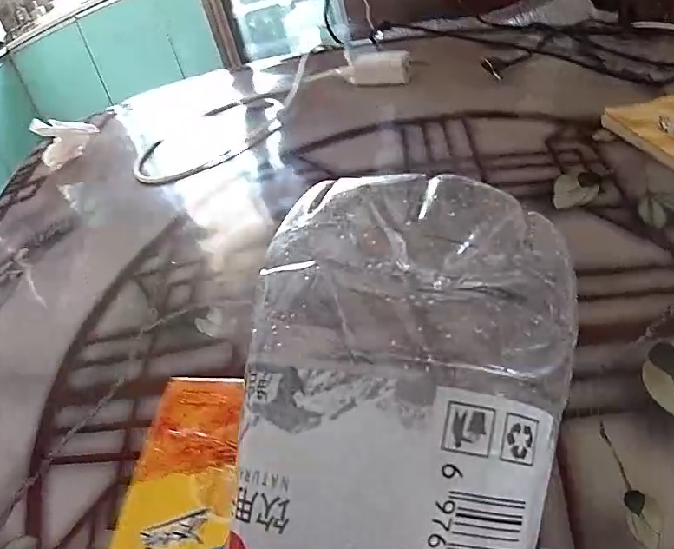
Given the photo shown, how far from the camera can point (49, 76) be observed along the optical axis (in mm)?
2346

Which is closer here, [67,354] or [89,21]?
[67,354]

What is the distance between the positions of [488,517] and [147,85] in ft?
9.074

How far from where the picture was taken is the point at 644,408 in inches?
6.91

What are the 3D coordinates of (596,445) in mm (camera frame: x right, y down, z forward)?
(94, 59, 170)

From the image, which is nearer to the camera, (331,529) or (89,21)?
(331,529)

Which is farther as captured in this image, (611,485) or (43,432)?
(43,432)

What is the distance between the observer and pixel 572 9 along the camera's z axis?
1.918ft

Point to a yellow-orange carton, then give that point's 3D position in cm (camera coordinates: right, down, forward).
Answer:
(177, 490), at (-5.2, 6.6, 15.4)

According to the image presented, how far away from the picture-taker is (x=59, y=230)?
0.389 m

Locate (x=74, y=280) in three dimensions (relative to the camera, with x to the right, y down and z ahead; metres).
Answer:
(-0.176, -0.003, 0.329)

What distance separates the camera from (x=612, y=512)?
0.150 m

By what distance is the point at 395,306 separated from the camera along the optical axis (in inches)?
3.51

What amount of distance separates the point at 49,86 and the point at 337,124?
2.644m

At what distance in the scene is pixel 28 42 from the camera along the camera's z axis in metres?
2.207

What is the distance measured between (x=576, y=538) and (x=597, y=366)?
0.242ft

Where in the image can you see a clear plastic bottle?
(402, 455)

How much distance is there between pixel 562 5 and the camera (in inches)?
24.04

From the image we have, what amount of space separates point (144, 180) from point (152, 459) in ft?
0.952
